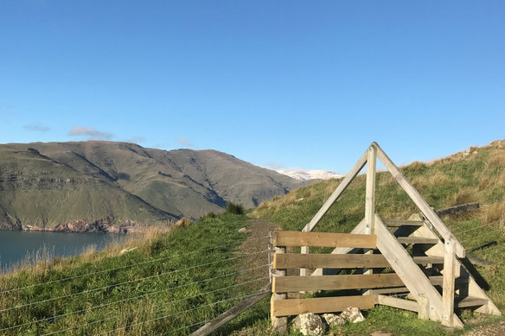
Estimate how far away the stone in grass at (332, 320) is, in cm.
616.0
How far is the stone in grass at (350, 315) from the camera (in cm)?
627.0
